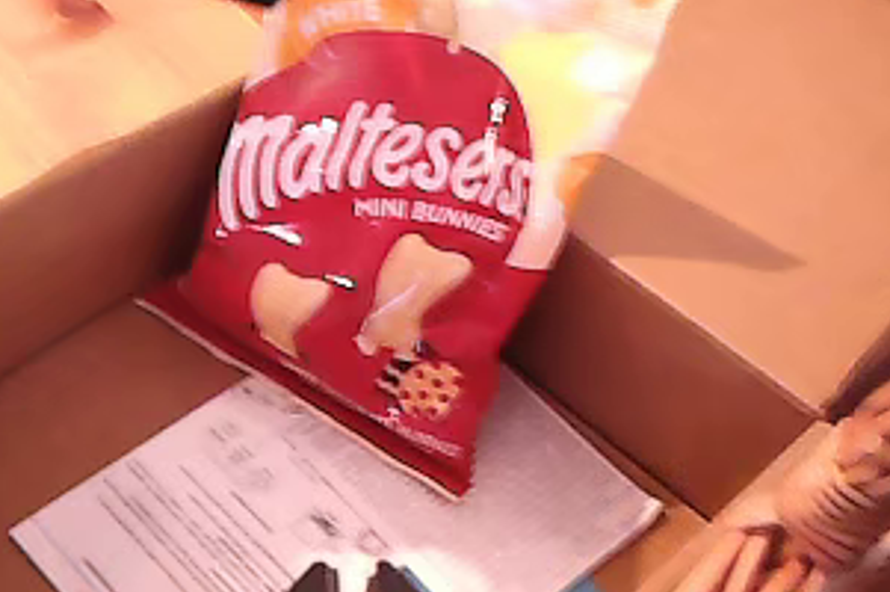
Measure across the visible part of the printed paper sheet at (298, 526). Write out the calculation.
True size: about 17.1 cm
Opposite edges: (46, 578), (609, 464)
Size in the image = sqrt((609 - 46)^2 + (578 - 464)^2) = 574 px
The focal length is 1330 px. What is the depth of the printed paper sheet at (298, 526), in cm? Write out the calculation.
Distance from the camera = focal length * true size / size in the image = 1330 * 17.1 / 574 = 39.6 cm
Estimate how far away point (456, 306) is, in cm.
37.8
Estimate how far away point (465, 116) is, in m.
0.376
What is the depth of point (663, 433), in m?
0.395
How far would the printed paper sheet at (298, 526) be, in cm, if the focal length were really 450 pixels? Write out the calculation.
Distance from the camera = focal length * true size / size in the image = 450 * 17.1 / 574 = 13.4 cm
